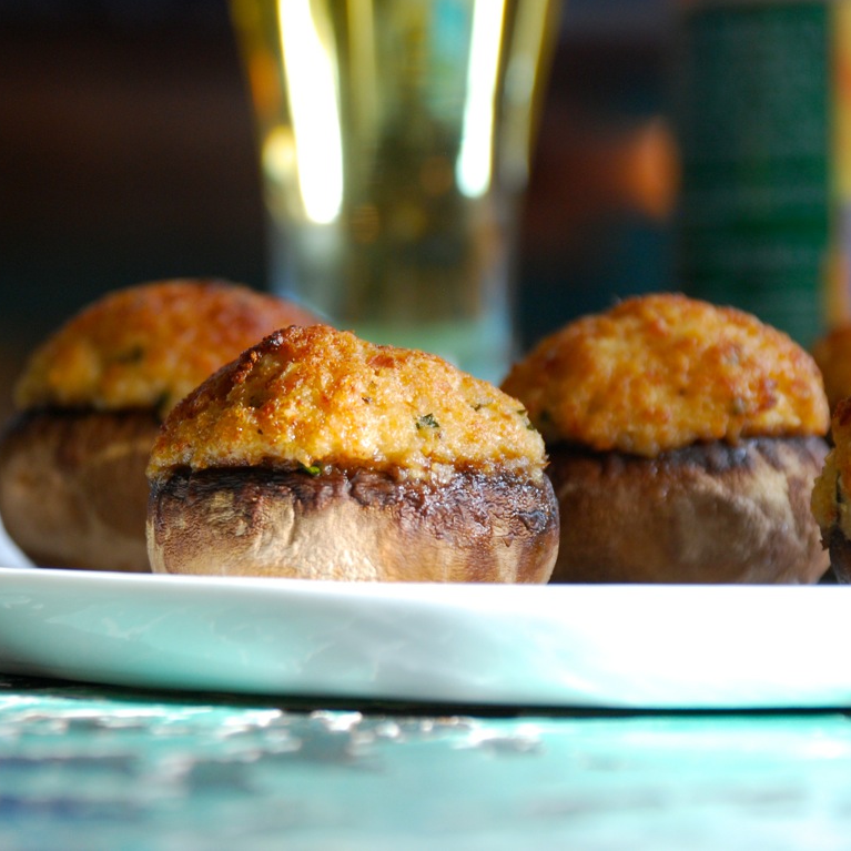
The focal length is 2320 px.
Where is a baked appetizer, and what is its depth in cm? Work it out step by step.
Location: (351, 469)
Edges: (155, 457), (550, 489)
Size in pixels = sqrt((550 - 155)**2 + (489 - 457)**2) = 396 px
Actual size ~ 4.9 cm
Depth = focal length * actual size / size in pixels = 2320 * 4.9 / 396 = 28.7 cm
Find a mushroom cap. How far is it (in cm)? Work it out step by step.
Location: (355, 527)
Edges: (148, 524), (555, 532)
Size in pixels = sqrt((555 - 148)**2 + (532 - 524)**2) = 407 px
Actual size ~ 5.0 cm
Depth = focal length * actual size / size in pixels = 2320 * 5.0 / 407 = 28.5 cm
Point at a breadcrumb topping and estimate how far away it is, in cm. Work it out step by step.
Location: (345, 413)
Edges: (175, 407), (529, 424)
Size in pixels = sqrt((529 - 175)**2 + (424 - 407)**2) = 354 px
Actual size ~ 4.4 cm
Depth = focal length * actual size / size in pixels = 2320 * 4.4 / 354 = 28.8 cm
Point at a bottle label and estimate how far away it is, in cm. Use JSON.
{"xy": [841, 151], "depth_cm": 49.9}
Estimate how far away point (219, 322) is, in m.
0.351
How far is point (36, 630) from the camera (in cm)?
26.1
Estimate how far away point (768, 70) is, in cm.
50.4
